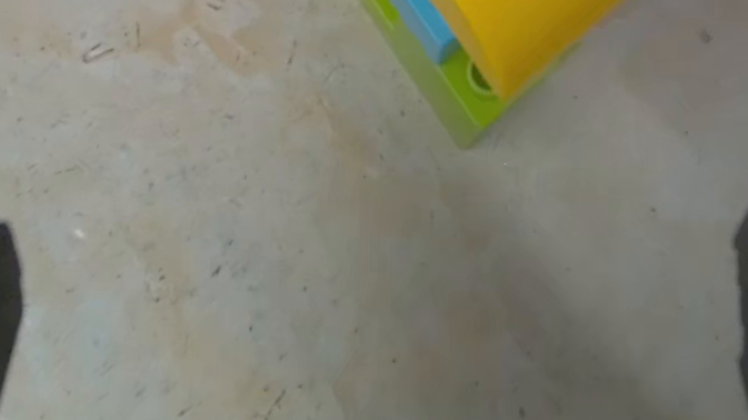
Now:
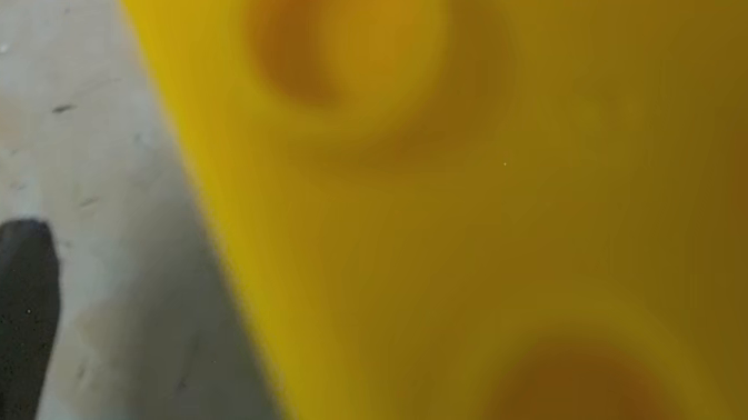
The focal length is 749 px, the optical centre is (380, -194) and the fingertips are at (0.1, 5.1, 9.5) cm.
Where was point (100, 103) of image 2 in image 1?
out of view
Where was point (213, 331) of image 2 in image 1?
[302, 36]
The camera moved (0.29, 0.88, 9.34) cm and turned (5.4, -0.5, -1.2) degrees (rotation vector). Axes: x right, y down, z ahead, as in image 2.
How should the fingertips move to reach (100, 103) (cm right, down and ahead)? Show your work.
In image 1: out of view, so can't triangulate
Estimated depth ≈ 12.1 cm
Right of the camera ≈ -4.5 cm
Down from the camera ≈ 4.5 cm
From the fingertips = (right, down, depth) - fingertips = (-4.5, 4.5, 12.1) - (0.1, 5.1, 9.5) = (-4.6, -0.6, 2.6) cm
Would the fingertips close on that exact spot? no
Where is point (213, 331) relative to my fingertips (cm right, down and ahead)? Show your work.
In image 1: (302, 36)
Lens distortion: small
Without the rotation = (302, 36) rotated by (-5.4, 0.5, 1.2) degrees = (300, 114)
Shift in y = 114 - 331 = -217 px
Pixels from centre = 114 - (-194) = 308 px
Depth = (focal length * move down - pixels from centre * move ahead) / shift = (749 * 0.88 - 308 * 9.34) / (-217) = (659.12 - 2876.72) / (-217) = -2217.6 / (-217) = 10.2 cm
Right of the camera ≈ -2.3 cm
Down from the camera ≈ 6.6 cm
From the fingertips = (right, down, depth) - fingertips = (-2.3, 6.6, 10.2) - (0.1, 5.1, 9.5) = (-2.4, 1.5, 0.7) cm
Would the fingertips close on that exact spot? maybe
